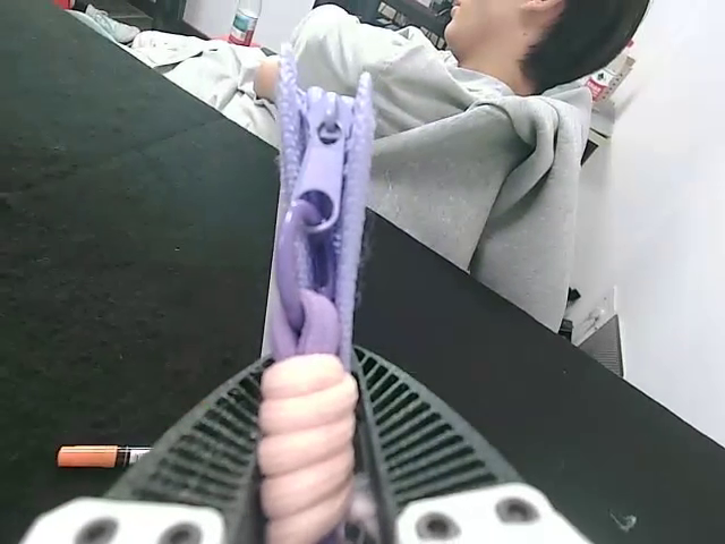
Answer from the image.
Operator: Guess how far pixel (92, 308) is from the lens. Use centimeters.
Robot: approximately 32.2 cm
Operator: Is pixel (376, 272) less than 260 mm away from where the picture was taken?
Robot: no
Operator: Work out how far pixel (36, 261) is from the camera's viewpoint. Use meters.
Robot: approximately 0.330 m
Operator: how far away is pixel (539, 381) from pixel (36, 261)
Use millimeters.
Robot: approximately 396 mm
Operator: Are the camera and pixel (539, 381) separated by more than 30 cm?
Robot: yes
